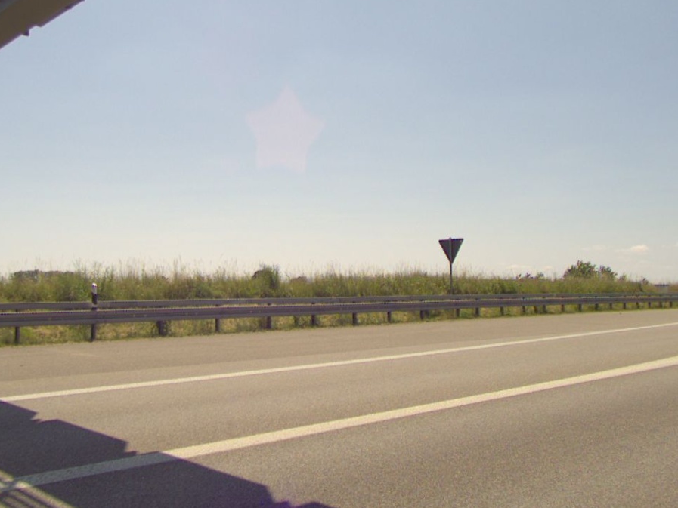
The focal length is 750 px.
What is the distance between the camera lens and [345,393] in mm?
9659

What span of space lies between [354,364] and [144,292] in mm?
11201

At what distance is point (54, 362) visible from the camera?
12.4 meters

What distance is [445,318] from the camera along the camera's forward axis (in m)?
27.9

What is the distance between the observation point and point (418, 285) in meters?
32.5

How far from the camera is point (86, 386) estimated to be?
9.81 m

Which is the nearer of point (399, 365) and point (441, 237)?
point (399, 365)

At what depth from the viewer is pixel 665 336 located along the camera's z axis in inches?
817

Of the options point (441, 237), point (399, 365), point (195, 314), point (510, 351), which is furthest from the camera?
point (441, 237)

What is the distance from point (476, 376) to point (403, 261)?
22737 mm

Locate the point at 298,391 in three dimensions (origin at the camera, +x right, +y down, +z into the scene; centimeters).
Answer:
(-55, 173, 982)

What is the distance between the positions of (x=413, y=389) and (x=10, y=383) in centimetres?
552

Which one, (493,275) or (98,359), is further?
(493,275)

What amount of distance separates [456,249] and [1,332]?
21195 millimetres

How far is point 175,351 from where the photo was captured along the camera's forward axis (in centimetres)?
1456

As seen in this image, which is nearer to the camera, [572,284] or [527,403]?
[527,403]

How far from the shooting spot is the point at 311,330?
2100 centimetres

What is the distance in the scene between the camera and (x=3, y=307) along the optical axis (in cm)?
1578

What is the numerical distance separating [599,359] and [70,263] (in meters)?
15.6

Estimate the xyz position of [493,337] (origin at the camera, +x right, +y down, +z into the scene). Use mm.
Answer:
(3787, 2029, 19555)

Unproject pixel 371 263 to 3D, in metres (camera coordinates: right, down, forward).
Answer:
(1.33, 0.41, 33.15)

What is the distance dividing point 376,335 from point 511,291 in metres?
15.1

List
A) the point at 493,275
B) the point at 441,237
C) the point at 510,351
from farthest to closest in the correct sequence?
the point at 493,275, the point at 441,237, the point at 510,351
